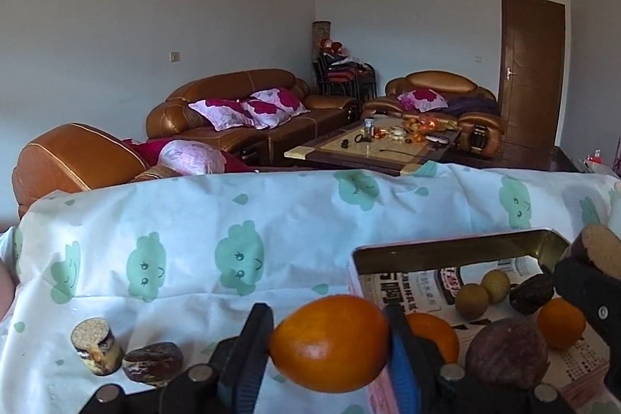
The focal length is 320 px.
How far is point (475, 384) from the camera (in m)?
0.071
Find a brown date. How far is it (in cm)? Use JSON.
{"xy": [153, 362], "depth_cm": 15.9}
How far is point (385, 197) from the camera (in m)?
0.292
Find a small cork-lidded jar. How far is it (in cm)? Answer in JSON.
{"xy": [97, 343], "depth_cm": 16.5}
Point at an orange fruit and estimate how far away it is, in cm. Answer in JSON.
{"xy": [329, 343], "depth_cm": 9.2}
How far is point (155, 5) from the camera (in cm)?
190.7
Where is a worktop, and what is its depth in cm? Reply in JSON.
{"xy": [178, 260], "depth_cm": 26.6}
